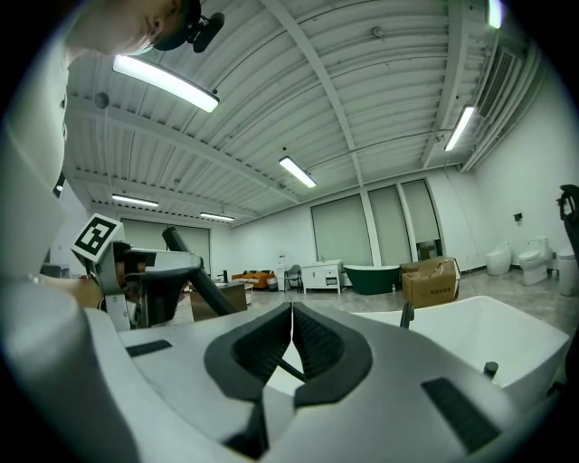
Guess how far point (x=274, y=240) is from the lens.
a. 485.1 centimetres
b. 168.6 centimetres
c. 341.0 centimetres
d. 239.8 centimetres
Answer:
a
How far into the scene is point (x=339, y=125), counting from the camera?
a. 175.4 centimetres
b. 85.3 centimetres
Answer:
a
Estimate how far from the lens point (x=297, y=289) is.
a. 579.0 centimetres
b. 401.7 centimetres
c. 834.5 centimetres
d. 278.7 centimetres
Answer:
b
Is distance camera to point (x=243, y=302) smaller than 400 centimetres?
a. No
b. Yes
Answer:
b
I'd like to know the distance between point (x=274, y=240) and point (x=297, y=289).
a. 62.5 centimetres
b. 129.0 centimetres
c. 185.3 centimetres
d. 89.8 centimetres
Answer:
c
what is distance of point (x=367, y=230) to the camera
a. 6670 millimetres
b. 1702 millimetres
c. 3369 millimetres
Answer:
c
